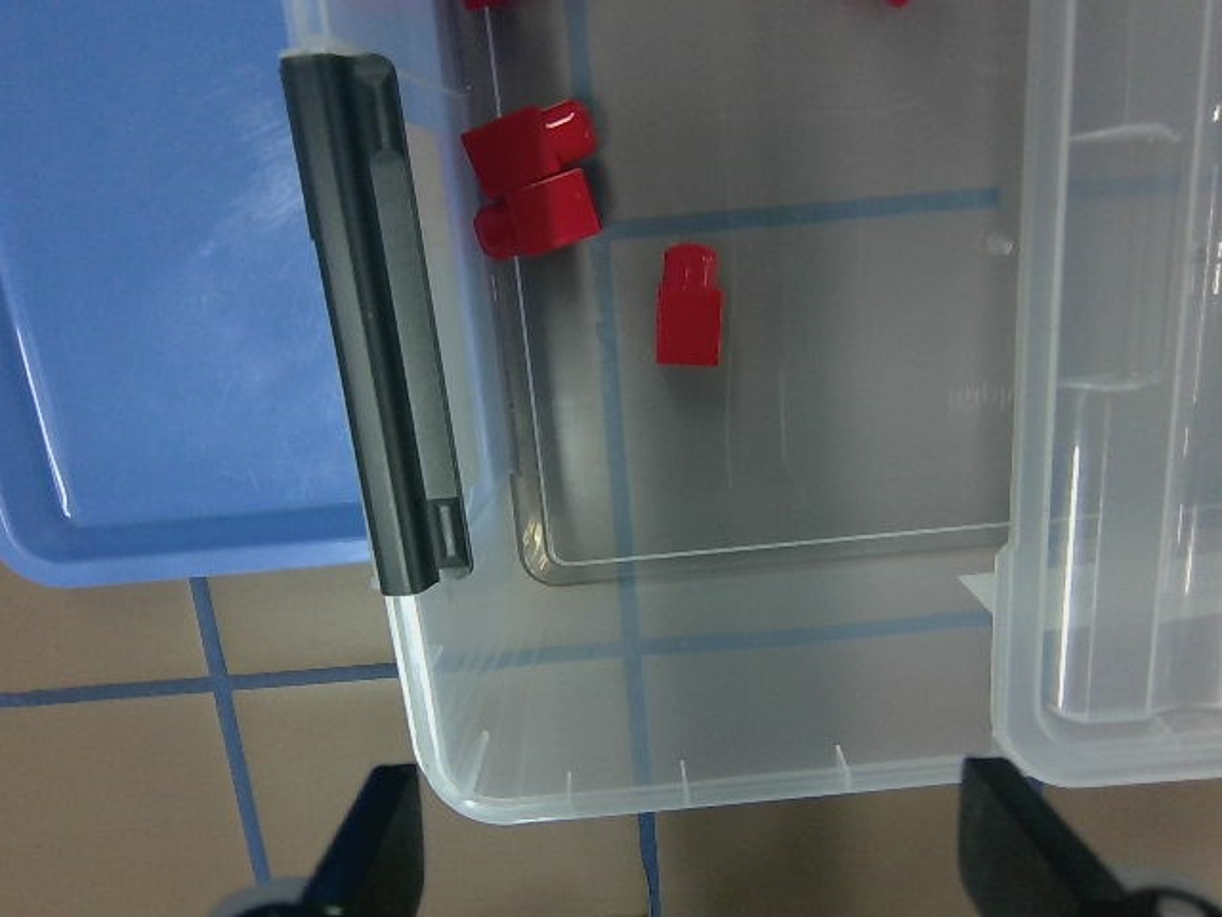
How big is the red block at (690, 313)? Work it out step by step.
Physical span ≈ 5.7 cm
Endpoints: (690, 243), (690, 363)
Span in the image = 363 - 243 = 120 px
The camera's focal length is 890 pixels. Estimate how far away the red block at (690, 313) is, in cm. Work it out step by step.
Distance from the camera = focal length × physical span / span in the image = 890 × 5.7 / 120 = 42.3 cm
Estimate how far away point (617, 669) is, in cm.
51.2
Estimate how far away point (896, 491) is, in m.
0.49
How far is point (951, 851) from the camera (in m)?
0.55
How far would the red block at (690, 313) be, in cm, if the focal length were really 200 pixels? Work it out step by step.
Distance from the camera = focal length × physical span / span in the image = 200 × 5.7 / 120 = 9.5 cm
